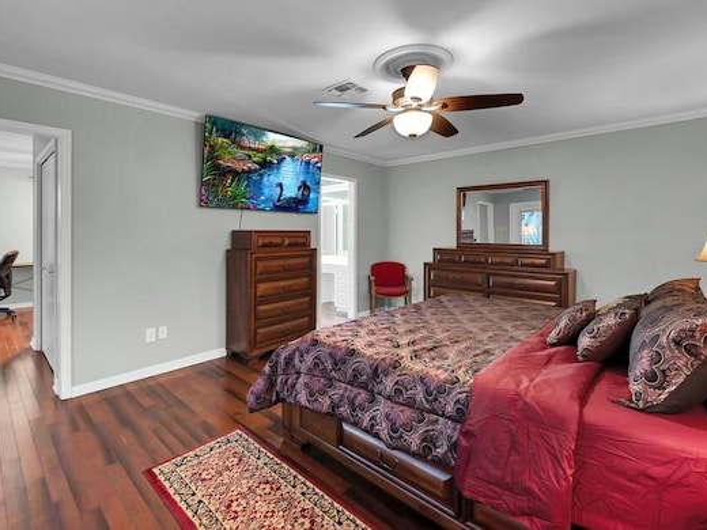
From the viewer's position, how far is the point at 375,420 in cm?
177

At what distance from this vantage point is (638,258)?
158 inches

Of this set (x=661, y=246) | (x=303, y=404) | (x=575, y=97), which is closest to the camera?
(x=303, y=404)

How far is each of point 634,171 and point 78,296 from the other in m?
5.35

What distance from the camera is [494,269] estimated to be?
4.57 metres

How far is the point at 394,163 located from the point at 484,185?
59.1 inches

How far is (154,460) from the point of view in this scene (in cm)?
216

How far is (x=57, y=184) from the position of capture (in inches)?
116

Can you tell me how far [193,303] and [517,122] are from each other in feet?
12.4

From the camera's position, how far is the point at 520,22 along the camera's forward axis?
2.10 meters

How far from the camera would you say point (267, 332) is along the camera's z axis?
3865mm

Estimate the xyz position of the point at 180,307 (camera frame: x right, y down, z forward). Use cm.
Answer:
(-170, 42, 365)

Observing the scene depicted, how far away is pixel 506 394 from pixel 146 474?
75.3 inches

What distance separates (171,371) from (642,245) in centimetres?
487

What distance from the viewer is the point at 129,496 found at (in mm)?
1864

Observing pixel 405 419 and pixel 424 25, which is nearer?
pixel 405 419

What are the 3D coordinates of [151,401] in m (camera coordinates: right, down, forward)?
(-1.58, 1.07, 2.91)

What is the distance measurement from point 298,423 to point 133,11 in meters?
2.45

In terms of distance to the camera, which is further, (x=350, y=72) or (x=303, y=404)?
(x=350, y=72)

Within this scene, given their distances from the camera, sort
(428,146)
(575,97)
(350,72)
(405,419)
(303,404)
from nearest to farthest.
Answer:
(405,419) < (303,404) < (350,72) < (575,97) < (428,146)

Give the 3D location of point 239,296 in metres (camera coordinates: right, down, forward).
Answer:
(-1.16, 0.32, 3.81)

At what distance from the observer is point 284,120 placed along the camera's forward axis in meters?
3.87

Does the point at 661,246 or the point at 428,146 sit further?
the point at 428,146
